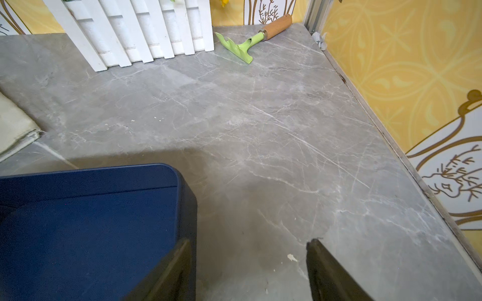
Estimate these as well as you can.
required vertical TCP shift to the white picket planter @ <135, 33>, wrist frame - 123 mm up
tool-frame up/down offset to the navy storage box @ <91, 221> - 48 mm down
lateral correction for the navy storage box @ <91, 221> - Left
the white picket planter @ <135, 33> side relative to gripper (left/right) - Left
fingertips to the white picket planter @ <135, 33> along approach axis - 246 mm
